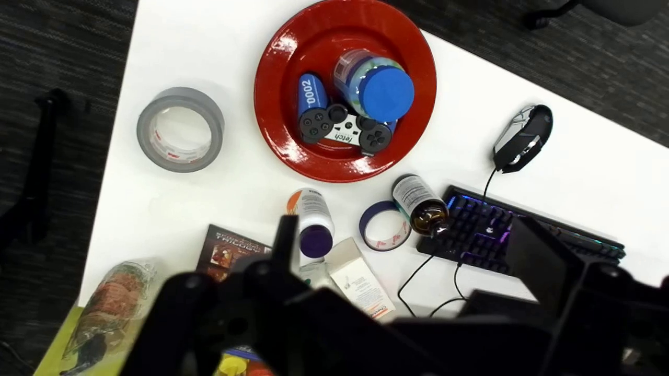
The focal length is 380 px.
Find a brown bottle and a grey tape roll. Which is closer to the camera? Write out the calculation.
Brown bottle: pixel (417, 203), depth ~ 55.7 cm
Grey tape roll: pixel (212, 125), depth ~ 48.4 cm
Depths: 48.4 < 55.7
Closer: grey tape roll
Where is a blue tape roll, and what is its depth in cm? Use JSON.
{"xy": [373, 211], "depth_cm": 63.9}
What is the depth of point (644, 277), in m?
0.880
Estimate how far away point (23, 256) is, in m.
1.346
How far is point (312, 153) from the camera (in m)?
0.558
